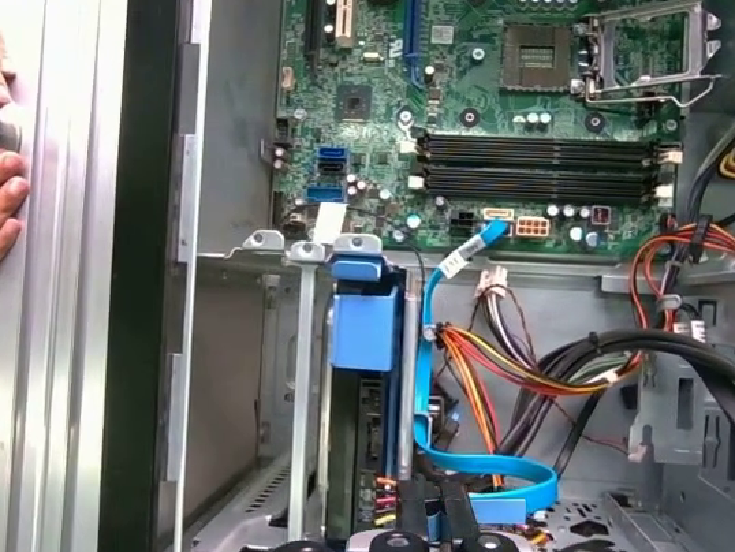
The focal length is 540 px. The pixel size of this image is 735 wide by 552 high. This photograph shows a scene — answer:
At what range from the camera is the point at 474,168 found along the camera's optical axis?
32.7 cm

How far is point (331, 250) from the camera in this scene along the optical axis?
0.654 ft

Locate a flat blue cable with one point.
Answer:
(489, 462)

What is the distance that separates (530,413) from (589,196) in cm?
13.4

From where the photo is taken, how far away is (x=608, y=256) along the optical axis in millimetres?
324

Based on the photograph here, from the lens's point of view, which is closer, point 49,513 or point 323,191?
point 323,191

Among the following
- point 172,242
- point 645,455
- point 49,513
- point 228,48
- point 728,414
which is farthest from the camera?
point 49,513

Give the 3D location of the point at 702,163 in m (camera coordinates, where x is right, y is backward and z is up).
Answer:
(0.206, -0.321, 0.069)

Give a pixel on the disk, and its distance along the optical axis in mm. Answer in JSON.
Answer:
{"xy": [364, 433], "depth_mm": 198}

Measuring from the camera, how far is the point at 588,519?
11.59 inches

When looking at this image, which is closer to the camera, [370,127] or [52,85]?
[370,127]

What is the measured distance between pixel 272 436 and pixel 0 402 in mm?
197

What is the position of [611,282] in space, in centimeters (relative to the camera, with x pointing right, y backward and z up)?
(14.9, -32.3, -0.4)

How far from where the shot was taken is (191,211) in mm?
194

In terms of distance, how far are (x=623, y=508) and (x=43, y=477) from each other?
388 mm

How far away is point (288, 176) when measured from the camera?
0.347 m

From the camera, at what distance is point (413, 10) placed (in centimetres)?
33.4

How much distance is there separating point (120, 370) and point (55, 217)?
0.248 meters

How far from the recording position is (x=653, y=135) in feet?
1.047
